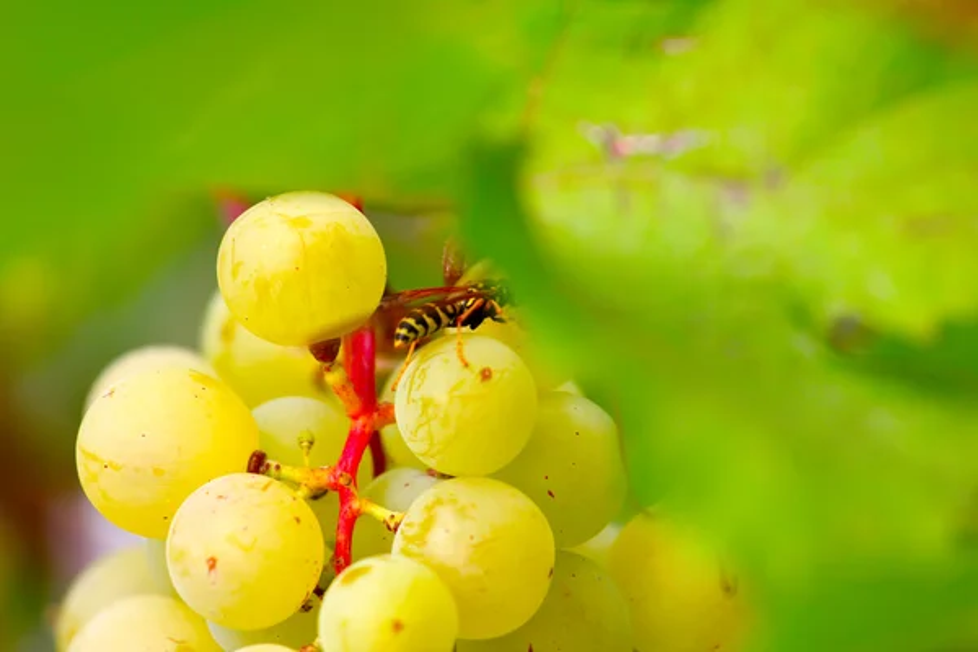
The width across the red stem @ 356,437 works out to 0.3 cm.
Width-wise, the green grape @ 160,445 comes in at 1.6 cm.
